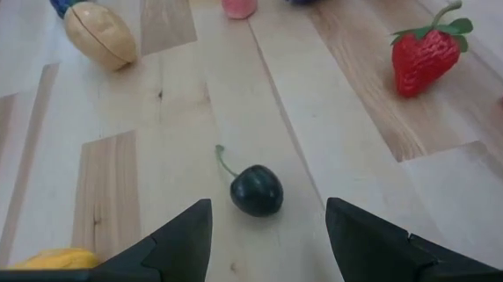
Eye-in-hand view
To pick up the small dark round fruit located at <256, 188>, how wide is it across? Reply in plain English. From the image, the width of the small dark round fruit located at <256, 188> is estimated at 2.4 cm.
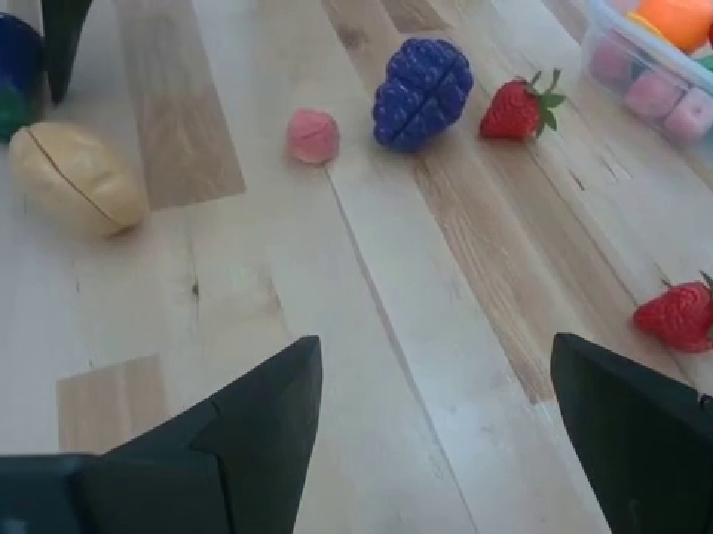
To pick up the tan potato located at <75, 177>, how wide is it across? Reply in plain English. From the image, the width of the tan potato located at <75, 177> is estimated at 3.6 cm.
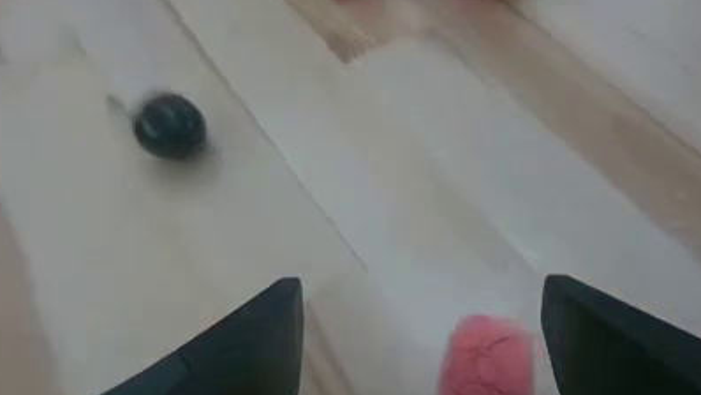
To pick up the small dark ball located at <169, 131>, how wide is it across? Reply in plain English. From the image, the width of the small dark ball located at <169, 131> is estimated at 2.4 cm.
